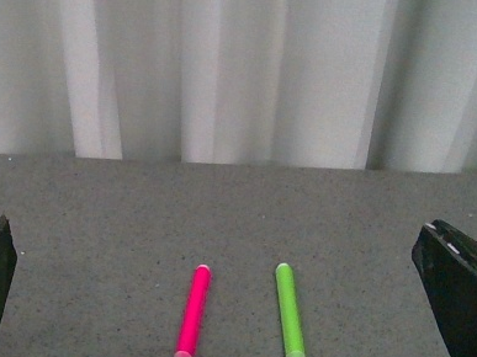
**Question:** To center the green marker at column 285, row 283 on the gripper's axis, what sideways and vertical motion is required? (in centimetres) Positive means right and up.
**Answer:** [+10.0, -28.2]

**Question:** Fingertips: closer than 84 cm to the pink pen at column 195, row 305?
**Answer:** yes

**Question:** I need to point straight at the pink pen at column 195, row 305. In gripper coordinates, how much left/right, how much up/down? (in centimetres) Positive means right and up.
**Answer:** [+1.6, -28.0]

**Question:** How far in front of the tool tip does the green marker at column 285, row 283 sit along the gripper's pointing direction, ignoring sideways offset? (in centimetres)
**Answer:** 24.0

